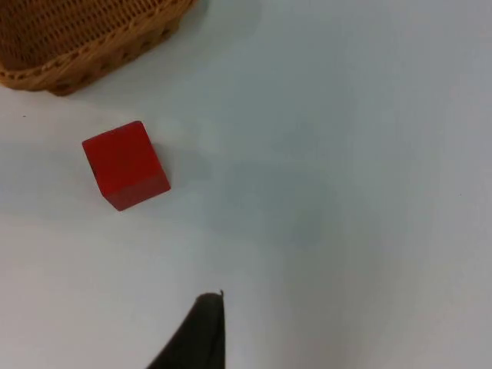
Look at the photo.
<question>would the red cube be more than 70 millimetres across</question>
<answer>nope</answer>
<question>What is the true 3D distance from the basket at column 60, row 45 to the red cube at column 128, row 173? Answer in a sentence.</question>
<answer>As the crow flies, the basket at column 60, row 45 to the red cube at column 128, row 173 is 164 millimetres.</answer>
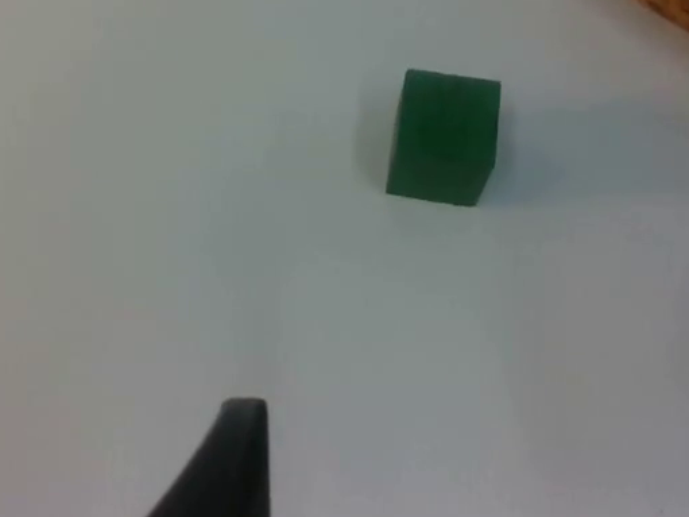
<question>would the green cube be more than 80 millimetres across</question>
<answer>nope</answer>
